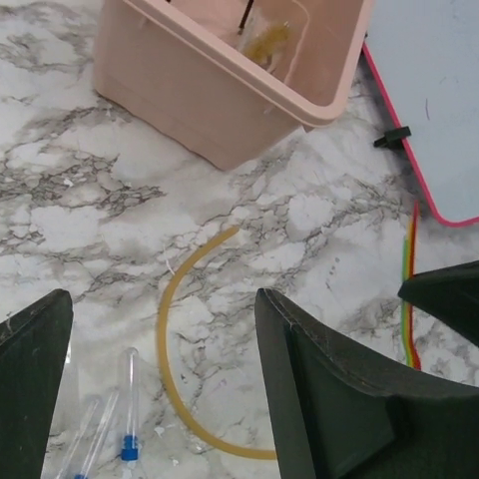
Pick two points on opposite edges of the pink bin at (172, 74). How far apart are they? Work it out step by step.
Physical size ≈ 22.8 cm
Opposite edges: (94, 84), (350, 84)
Size in pixels = 350 − 94 = 256 px
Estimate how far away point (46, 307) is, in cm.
12.0
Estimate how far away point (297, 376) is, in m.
0.10
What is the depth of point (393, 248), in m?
0.52
